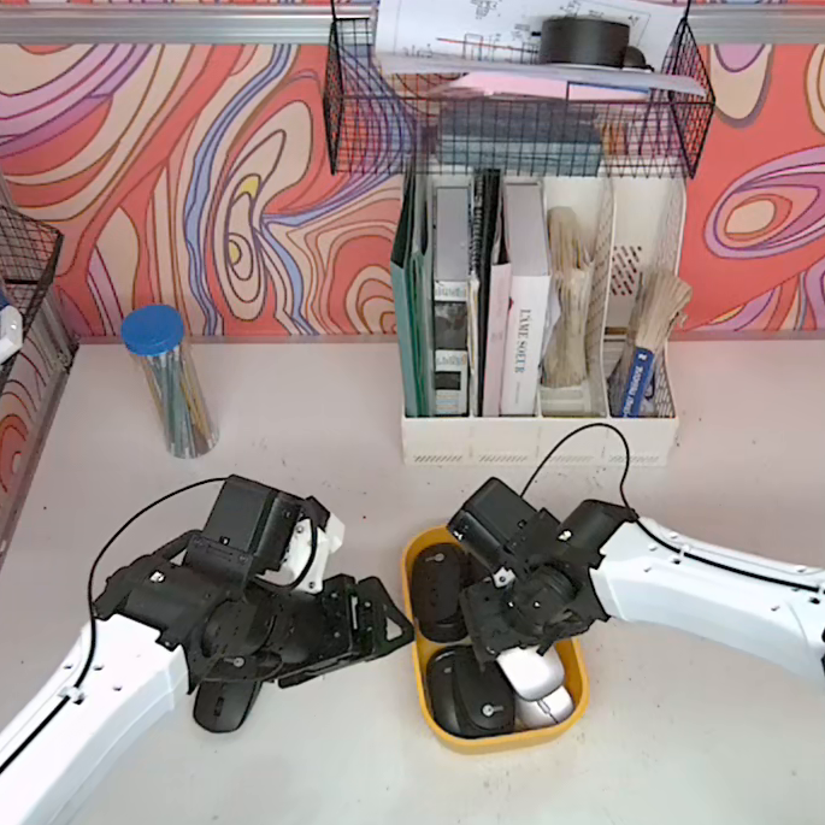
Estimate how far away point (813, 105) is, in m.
1.015
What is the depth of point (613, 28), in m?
0.846
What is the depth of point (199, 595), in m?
0.559
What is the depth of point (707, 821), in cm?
84.6
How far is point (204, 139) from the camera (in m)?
1.037
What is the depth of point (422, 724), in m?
0.837
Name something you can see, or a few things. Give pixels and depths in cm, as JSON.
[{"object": "black tape roll", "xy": [565, 41], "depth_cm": 84.0}, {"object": "green folder", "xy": [413, 269], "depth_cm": 88.3}, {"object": "white papers in basket", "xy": [429, 11], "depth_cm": 86.9}]
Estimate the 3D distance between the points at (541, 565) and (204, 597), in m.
0.245
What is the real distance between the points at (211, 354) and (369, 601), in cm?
66.5
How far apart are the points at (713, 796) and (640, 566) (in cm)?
38.7
